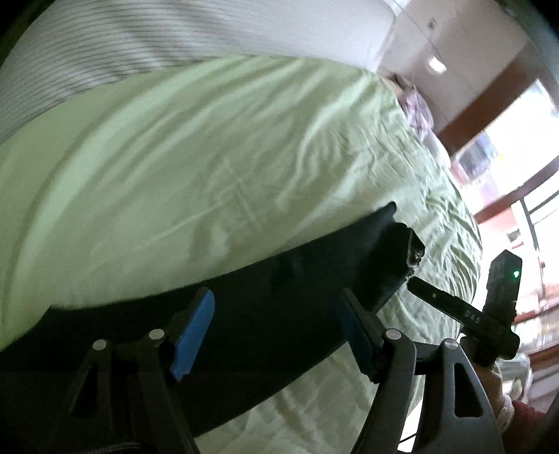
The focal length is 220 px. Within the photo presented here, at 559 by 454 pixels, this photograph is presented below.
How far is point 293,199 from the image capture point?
0.26 m

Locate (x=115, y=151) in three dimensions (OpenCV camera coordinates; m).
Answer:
(-0.192, -0.100, 0.189)

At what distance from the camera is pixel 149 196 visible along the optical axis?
20.1 cm

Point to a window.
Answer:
(517, 175)

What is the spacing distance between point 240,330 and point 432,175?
58.3 centimetres

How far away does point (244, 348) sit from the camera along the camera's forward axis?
0.18 metres

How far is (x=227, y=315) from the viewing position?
190mm

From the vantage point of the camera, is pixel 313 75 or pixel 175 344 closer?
pixel 175 344

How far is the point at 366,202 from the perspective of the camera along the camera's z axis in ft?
1.00

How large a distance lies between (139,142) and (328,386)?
36.8 cm

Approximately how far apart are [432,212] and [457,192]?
257 mm

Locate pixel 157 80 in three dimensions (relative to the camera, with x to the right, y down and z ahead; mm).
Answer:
(-171, -224, 214)

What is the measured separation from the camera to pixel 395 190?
1.138 ft

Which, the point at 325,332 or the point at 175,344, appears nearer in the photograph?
the point at 175,344

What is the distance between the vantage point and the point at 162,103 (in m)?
0.22

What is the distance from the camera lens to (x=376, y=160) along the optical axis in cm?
35.5

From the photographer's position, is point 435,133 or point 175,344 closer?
point 175,344

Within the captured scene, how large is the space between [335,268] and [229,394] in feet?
0.59

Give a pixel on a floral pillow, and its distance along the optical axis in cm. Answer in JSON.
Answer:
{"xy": [416, 108], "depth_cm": 84.5}

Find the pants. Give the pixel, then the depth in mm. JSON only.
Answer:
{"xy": [280, 297], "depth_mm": 212}
